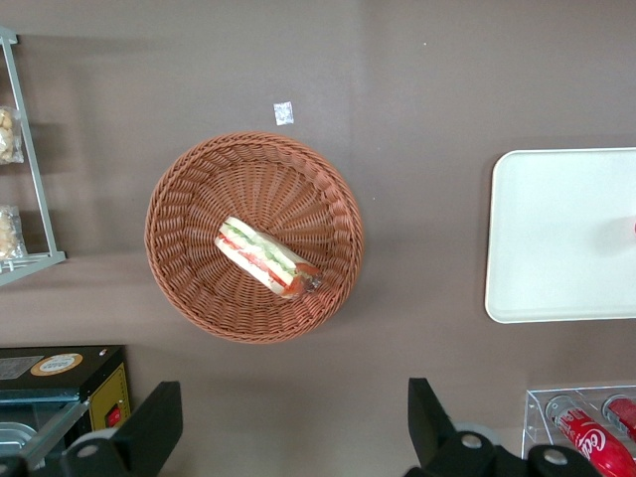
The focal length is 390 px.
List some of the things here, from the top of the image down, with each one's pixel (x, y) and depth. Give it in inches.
- small white sticker: [283, 113], 21.2 in
- brown wicker basket: [278, 185], 21.5 in
- white tray: [562, 241], 22.8 in
- clear snack bag: [12, 245], 18.8 in
- wrapped sandwich: [268, 260], 18.9 in
- gray metal rack: [11, 270], 18.9 in
- small white sticker: [62, 363], 21.5 in
- clear plastic container: [538, 430], 25.1 in
- red soda bottle: [595, 442], 20.9 in

